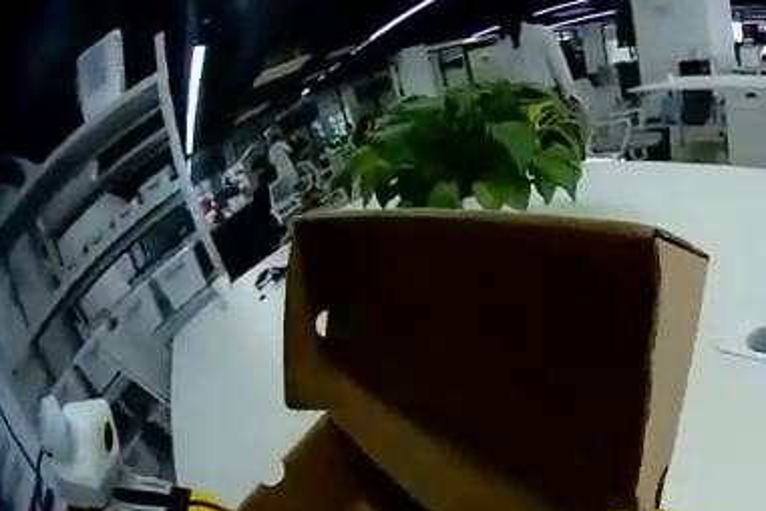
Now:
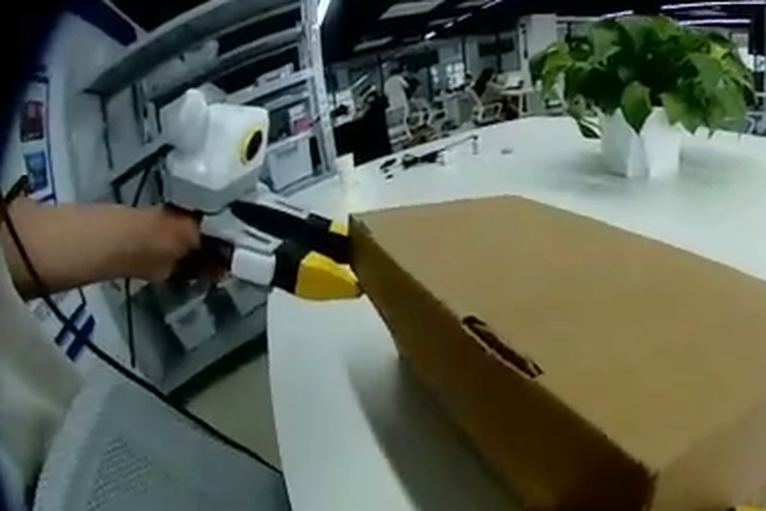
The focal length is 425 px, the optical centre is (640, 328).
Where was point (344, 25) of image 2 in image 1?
[214, 108]
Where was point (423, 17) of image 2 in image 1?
[293, 76]
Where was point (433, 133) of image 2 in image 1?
[323, 195]
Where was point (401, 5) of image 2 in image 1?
[269, 70]
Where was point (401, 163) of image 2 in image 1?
[271, 278]
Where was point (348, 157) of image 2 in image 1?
[225, 277]
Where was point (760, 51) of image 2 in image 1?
[630, 41]
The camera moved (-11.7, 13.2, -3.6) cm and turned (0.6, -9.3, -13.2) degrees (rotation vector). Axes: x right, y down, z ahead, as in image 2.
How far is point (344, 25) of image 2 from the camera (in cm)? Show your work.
Match in image 1: (214, 108)
Lens distortion: too large to triangulate
Estimated depth ~ 375.6 cm
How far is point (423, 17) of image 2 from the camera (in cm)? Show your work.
Match in image 1: (293, 76)
Lens distortion: too large to triangulate
Estimated depth ~ 455.3 cm
